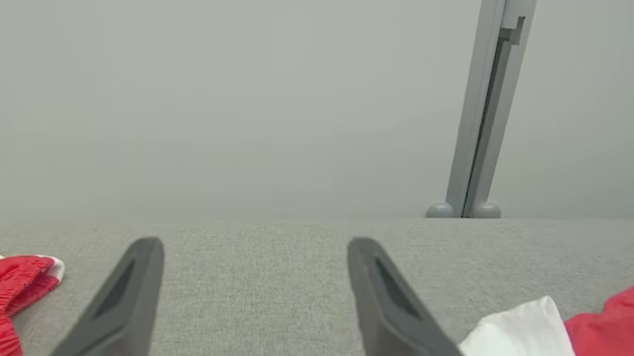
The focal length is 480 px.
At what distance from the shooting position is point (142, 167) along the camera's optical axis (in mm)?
688

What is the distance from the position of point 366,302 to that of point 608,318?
22.6 centimetres

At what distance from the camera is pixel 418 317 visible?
0.270 ft

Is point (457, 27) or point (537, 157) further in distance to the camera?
point (537, 157)

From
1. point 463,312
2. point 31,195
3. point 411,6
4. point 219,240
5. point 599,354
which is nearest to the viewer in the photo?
point 599,354

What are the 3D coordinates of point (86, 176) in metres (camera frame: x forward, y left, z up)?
(0.689, 0.343, 0.003)

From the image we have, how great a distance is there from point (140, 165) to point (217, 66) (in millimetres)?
186

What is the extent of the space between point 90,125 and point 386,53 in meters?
0.416

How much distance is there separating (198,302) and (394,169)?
46.2 cm

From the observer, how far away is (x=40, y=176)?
68.3 centimetres

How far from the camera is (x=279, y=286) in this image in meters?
0.320

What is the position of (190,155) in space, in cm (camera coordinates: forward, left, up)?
(68.6, 18.3, 3.1)

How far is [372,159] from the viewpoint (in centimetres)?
70.4

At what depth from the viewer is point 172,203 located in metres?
0.714

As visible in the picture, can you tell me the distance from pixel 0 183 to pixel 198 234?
1.578ft

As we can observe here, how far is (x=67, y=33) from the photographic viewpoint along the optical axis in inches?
24.00

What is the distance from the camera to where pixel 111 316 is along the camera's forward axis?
76mm

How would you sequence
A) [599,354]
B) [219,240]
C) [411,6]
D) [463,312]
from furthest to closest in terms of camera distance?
[411,6]
[219,240]
[463,312]
[599,354]

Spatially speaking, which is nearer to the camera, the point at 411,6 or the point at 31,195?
the point at 411,6

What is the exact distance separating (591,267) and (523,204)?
41.2 cm

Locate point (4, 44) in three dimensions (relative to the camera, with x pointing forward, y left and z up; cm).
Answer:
(60.8, 41.2, 17.8)

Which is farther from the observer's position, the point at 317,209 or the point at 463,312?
the point at 317,209

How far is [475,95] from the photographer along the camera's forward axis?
682 millimetres
